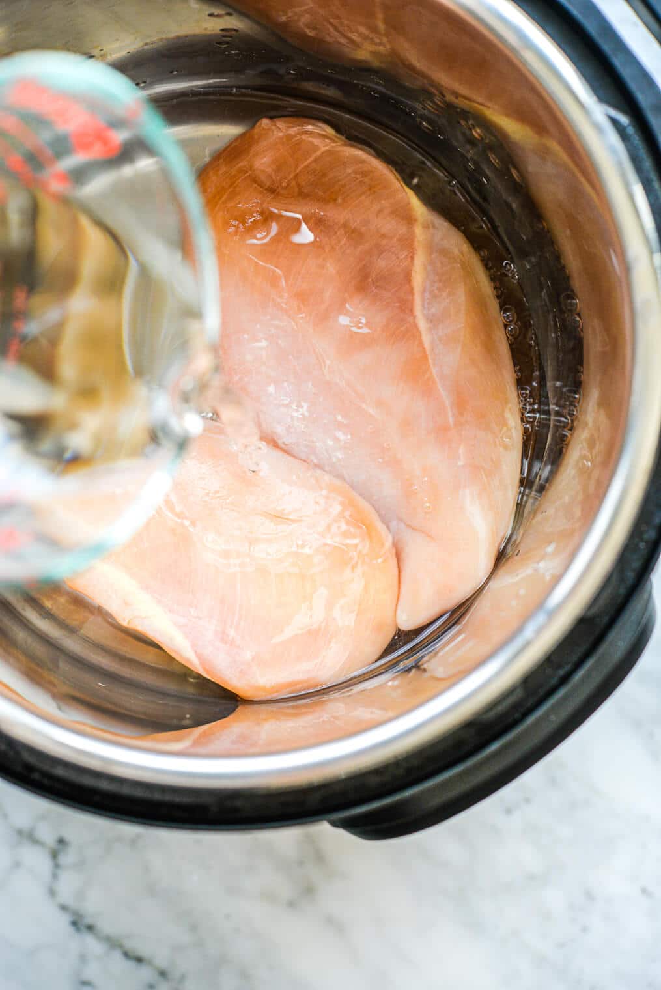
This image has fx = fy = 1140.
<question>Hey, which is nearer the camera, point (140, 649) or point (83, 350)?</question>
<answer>point (83, 350)</answer>
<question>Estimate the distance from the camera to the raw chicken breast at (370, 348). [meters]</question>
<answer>around 0.389 metres</answer>
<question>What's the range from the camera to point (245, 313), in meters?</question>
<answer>around 0.397 metres</answer>
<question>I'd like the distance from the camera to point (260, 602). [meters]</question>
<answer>around 0.386 metres</answer>
